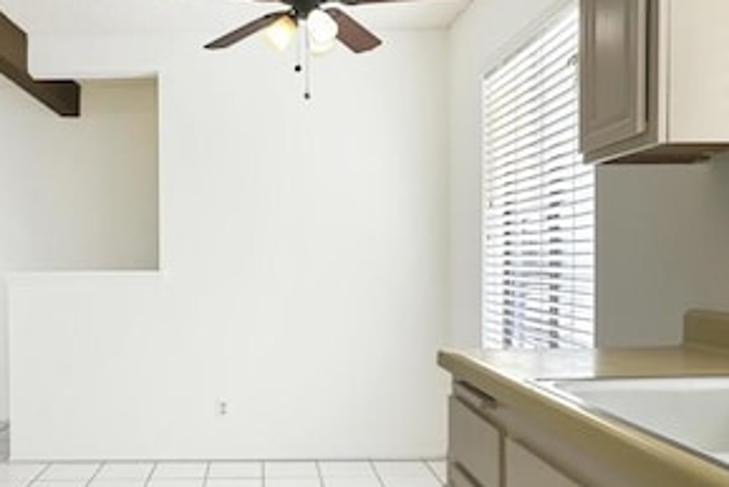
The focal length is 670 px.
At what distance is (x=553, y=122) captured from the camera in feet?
9.25

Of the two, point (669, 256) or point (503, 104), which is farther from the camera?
point (503, 104)

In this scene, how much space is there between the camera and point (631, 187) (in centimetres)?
221

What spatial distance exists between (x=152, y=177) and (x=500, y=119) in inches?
102

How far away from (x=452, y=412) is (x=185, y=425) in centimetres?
260

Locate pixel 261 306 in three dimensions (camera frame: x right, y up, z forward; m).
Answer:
(-0.65, -0.38, 3.94)

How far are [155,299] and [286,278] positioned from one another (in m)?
0.79

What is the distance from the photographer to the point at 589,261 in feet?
8.53

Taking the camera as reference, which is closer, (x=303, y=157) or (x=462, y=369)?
(x=462, y=369)

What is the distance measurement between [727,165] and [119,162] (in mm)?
3995

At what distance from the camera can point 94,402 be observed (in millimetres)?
3767

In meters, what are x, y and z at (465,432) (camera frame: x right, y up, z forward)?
(0.21, -0.44, 1.58)

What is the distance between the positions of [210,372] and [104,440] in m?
0.75

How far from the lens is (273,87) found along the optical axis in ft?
13.0

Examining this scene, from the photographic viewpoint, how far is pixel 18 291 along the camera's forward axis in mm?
3733

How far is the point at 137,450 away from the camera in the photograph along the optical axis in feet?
12.4

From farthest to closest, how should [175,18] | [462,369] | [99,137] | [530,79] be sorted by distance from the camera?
[99,137] → [175,18] → [530,79] → [462,369]

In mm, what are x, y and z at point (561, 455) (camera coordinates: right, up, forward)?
(301, -341, 1128)

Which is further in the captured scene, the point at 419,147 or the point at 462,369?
the point at 419,147

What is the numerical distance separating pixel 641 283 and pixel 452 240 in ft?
6.35

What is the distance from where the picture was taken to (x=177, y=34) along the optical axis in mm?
3882

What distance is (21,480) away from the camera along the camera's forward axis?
3.38 metres

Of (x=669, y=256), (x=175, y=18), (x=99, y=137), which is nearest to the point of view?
(x=669, y=256)
